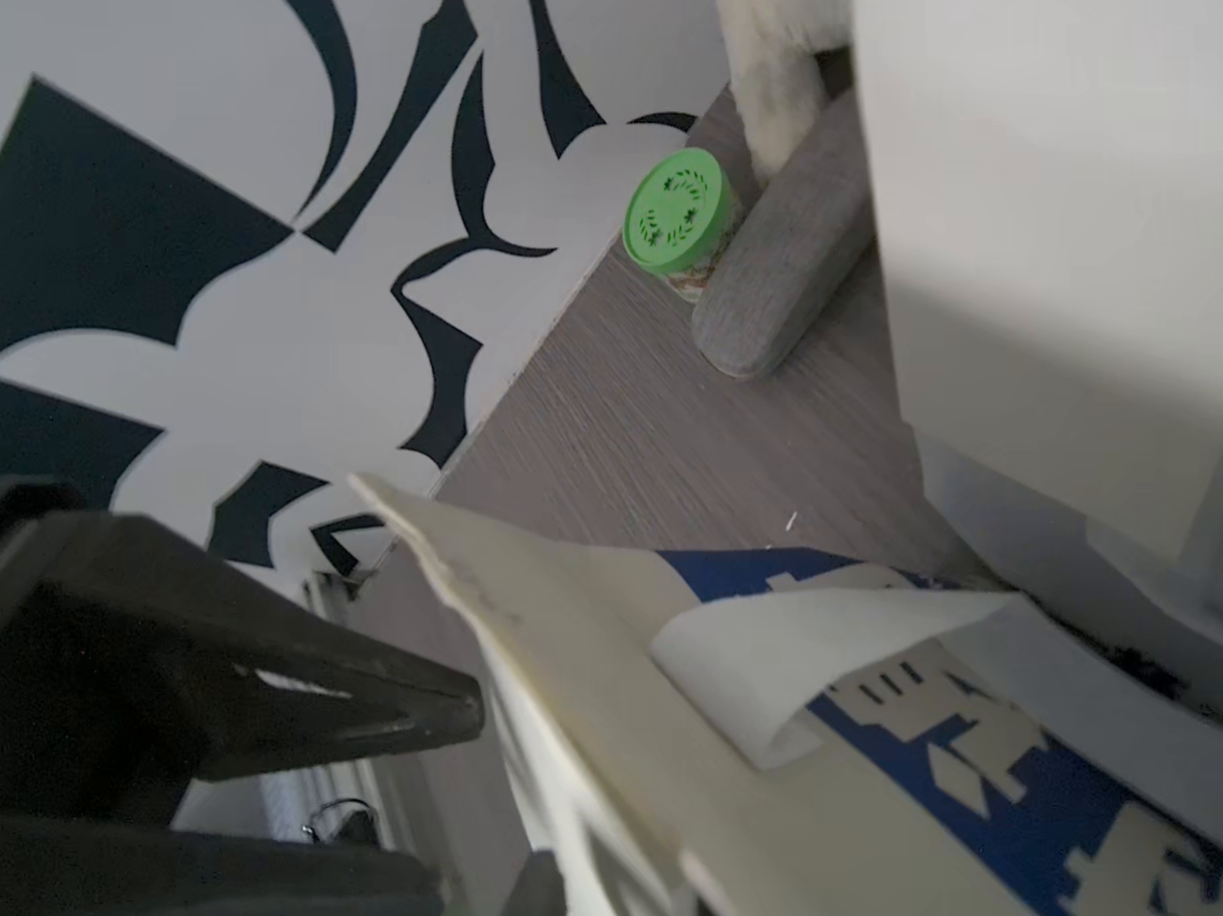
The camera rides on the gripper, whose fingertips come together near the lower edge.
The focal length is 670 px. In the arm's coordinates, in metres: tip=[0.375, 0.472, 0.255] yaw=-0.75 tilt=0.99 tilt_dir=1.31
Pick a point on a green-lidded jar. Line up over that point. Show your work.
Green-lidded jar: pixel (678, 213)
Where the gripper would land: (654, 884)
Error right in the image ≈ -0.100 m (measured parallel to the ground, though from here the point appears right of the landing spot)
Error up in the image ≈ 0.288 m
Image right, in the arm's axes = (cos(yaw), sin(yaw)) = (cos(-0.75), sin(-0.75)) = (0.732, -0.682)
Image up, in the arm's axes = (-sin(yaw), cos(yaw)) = (0.682, 0.732)
Move = error right * image right + error up * image up = -0.100 * (0.732, -0.682) + 0.288 * (0.682, 0.732) = (0.123, 0.279) m
Target = tip + move = (0.375, 0.472) + (0.123, 0.279) = (0.498, 0.751) m
Distance to move = sqrt(0.123^2 + 0.279^2) = 0.305 m
Lined up before the move (within 0.02 m)? 0.305 >= 0.02, so no
